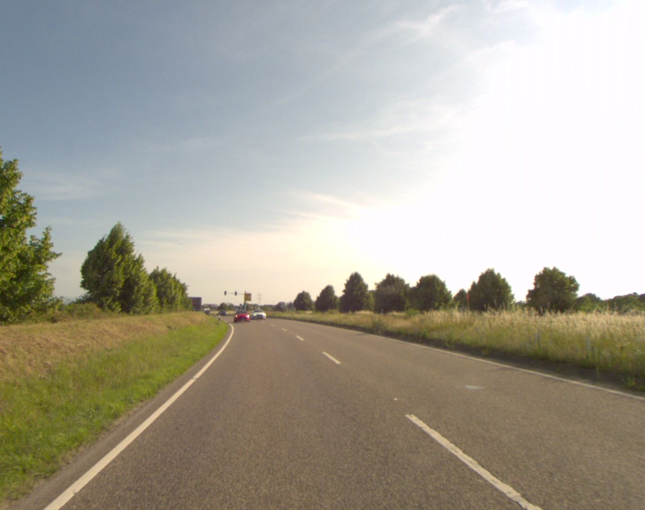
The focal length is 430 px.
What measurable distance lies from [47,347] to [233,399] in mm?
3996

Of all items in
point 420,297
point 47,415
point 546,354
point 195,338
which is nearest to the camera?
point 47,415

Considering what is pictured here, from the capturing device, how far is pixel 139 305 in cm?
2369

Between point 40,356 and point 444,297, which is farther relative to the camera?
point 444,297

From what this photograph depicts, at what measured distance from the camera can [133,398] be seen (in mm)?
7016

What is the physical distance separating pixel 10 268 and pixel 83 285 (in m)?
15.2

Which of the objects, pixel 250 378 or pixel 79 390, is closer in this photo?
pixel 79 390

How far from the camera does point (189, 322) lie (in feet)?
84.5

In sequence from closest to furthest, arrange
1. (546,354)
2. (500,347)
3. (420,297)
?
(546,354) → (500,347) → (420,297)

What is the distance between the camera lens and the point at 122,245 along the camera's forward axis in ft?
82.9

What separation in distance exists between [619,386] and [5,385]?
33.4 ft

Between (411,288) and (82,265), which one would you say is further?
(411,288)

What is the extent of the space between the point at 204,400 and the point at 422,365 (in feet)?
20.7

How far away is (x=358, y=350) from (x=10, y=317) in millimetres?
11188

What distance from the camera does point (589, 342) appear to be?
34.4ft

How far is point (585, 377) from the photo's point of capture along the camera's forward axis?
29.0 feet

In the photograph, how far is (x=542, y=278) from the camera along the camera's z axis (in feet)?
137

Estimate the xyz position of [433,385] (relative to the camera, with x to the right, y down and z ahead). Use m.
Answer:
(2.22, 2.70, 8.84)

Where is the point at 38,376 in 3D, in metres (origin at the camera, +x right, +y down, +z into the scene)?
(-4.91, 2.07, 6.71)

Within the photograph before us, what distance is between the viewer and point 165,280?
1537 inches

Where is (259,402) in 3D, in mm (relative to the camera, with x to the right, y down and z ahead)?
(-1168, 2654, 7424)

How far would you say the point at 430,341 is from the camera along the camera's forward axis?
662 inches

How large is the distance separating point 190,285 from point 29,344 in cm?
5972
